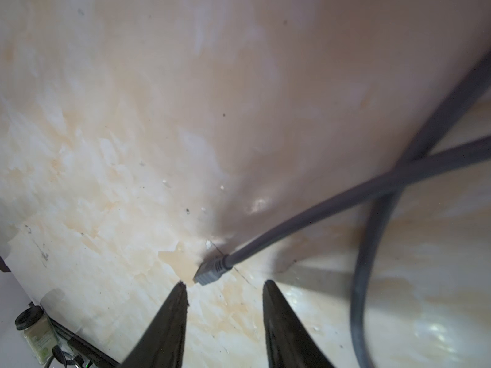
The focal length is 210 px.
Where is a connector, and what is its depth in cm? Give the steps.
Pixel: (213, 269)
Edges: (207, 260), (215, 280)
Apparent size = sqrt((215 - 207)**2 + (280 - 260)**2) = 22 px
Actual size ~ 1.1 cm
Depth = focal length * actual size / apparent size = 210 * 1.1 / 22 = 10.5 cm
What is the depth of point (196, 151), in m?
0.09
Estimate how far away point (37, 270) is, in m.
0.33
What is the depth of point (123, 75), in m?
0.10
